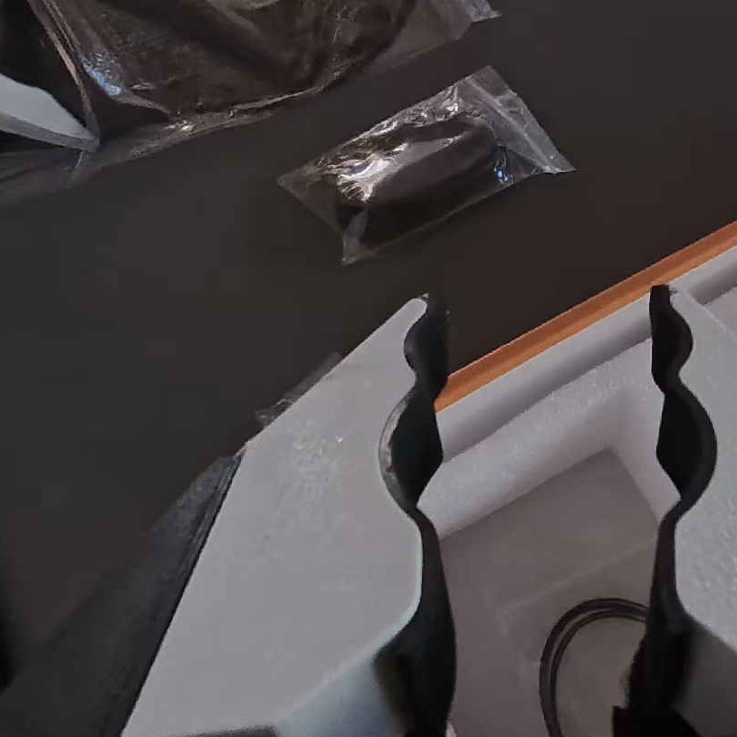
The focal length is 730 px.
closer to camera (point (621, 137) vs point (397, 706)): point (397, 706)
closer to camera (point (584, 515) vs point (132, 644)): point (132, 644)
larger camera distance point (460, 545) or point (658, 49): point (658, 49)
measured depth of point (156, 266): 0.331 metres
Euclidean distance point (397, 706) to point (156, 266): 0.280 metres
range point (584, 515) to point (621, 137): 0.167 metres
